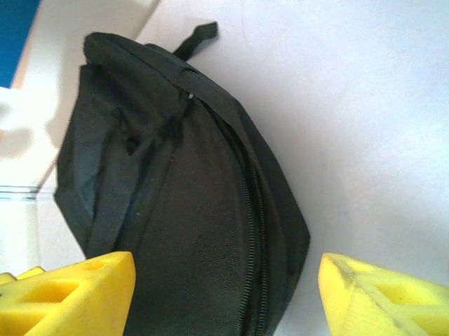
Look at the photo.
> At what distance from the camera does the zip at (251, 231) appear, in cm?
Maybe 18.0 cm.
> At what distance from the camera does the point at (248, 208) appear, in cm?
Maybe 18.4 cm.
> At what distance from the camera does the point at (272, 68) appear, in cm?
Maybe 26.5 cm.
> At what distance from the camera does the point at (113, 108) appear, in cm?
Maybe 30.2 cm.
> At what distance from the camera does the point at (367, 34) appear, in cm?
Maybe 20.7 cm.
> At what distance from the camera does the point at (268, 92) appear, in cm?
Maybe 26.5 cm.
